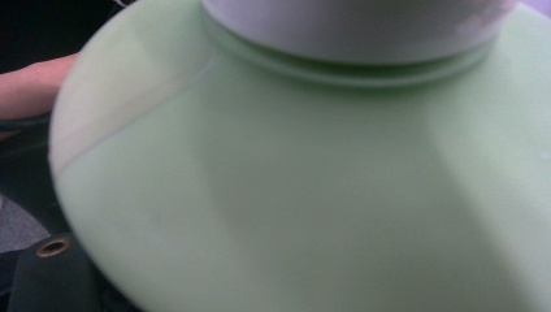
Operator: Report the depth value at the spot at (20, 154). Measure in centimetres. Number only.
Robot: 29.6
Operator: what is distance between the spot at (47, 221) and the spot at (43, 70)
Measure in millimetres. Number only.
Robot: 259
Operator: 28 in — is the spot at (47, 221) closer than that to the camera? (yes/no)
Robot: Yes
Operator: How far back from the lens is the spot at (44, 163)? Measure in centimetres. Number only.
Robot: 32.2
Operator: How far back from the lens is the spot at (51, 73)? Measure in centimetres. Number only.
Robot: 27.8
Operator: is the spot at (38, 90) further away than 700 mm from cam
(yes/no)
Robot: No
